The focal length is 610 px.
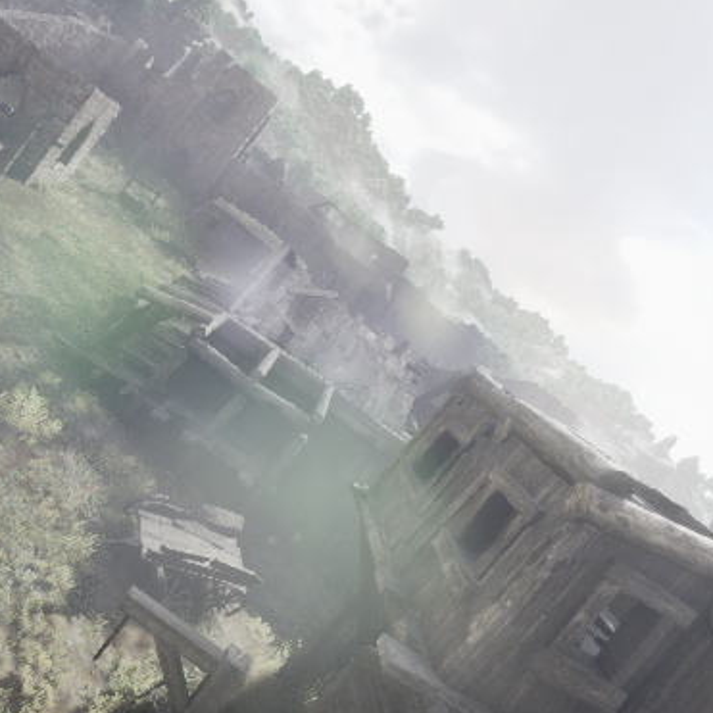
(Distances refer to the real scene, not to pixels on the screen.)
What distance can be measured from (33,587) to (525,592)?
9.59 m

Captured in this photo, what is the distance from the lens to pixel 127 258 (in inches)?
1274

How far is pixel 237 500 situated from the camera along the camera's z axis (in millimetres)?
21102

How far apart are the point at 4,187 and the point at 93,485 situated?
1808 centimetres

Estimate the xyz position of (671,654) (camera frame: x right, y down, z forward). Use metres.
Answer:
(3.65, 3.41, 7.52)

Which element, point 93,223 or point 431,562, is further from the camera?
point 93,223

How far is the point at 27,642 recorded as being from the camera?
1084cm

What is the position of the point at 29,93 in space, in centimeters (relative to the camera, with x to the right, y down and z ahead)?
(-1538, -1245, 2778)

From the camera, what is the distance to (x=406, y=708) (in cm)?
919

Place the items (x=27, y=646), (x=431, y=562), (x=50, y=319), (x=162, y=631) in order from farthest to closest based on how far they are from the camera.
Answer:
(x=50, y=319), (x=27, y=646), (x=431, y=562), (x=162, y=631)

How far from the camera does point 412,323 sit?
77900 millimetres

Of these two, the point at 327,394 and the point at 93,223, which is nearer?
the point at 327,394

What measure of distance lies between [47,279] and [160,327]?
5.39 metres

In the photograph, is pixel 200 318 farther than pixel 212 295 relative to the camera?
No

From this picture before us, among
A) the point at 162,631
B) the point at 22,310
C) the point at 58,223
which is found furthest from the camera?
the point at 58,223

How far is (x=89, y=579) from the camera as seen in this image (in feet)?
43.2

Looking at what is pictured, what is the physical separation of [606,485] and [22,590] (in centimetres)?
1058

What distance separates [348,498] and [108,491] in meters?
8.79

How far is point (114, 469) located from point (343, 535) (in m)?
8.81

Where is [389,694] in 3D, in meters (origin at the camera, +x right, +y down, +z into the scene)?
(0.55, 5.75, 11.18)

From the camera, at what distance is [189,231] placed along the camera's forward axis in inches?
1658

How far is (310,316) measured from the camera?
23.6 m

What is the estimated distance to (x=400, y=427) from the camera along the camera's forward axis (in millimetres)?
22603
